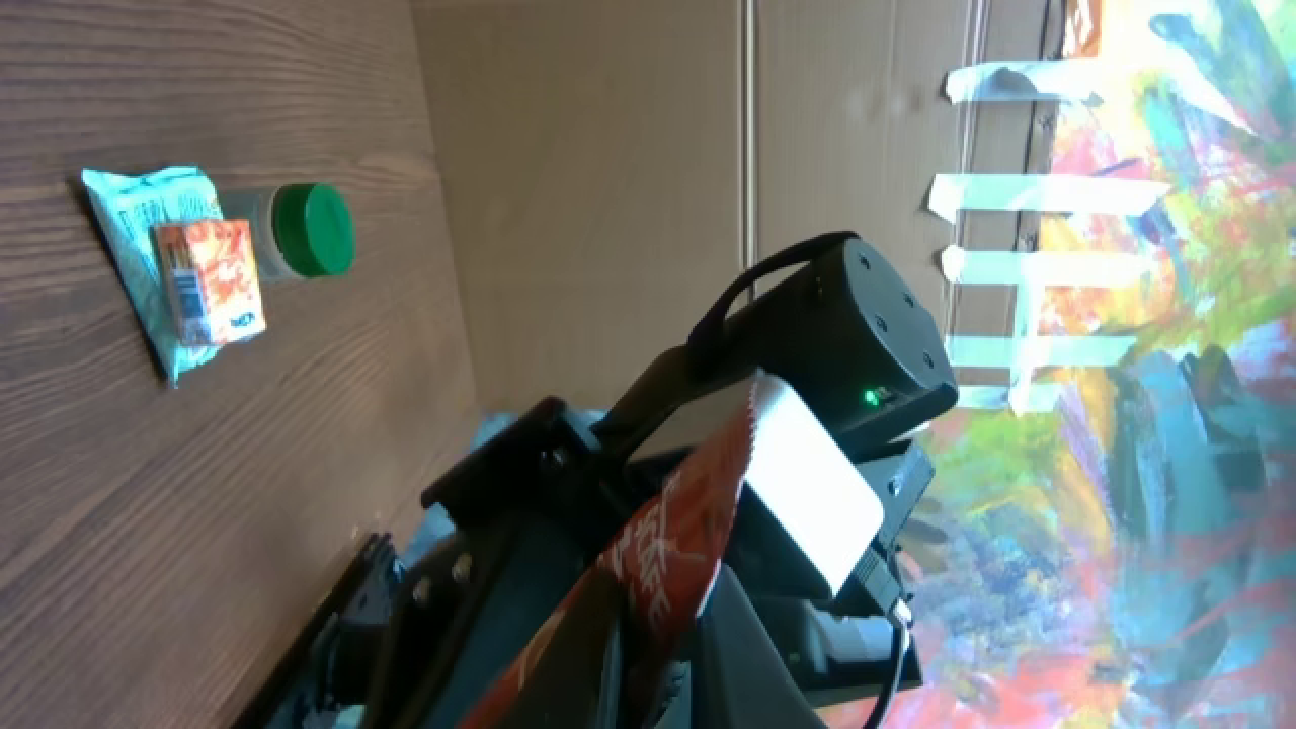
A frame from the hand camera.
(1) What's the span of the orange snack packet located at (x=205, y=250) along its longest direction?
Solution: 7.4cm
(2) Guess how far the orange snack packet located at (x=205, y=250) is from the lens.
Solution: 39.2cm
